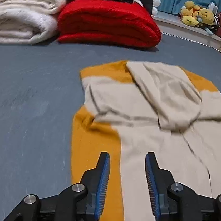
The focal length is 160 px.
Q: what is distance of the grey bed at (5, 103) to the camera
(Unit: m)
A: 0.44 meters.
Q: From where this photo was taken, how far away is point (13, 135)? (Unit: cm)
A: That's 37 centimeters.
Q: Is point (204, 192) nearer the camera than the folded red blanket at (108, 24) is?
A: yes
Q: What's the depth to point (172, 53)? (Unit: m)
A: Around 0.94 meters.
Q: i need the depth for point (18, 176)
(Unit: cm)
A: About 29 centimeters from the camera.
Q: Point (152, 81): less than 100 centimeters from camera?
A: yes
